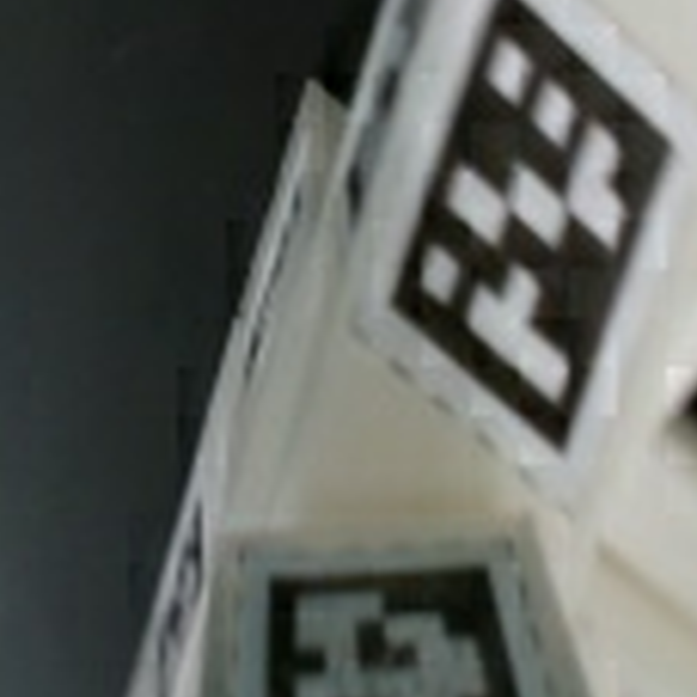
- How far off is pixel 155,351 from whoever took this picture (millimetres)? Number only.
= 198
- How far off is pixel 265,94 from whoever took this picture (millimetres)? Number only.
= 188
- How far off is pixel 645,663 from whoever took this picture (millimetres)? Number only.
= 139
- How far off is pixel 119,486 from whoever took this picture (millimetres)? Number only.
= 203
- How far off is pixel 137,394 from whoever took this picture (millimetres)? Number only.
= 199
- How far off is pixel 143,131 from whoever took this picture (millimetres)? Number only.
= 189
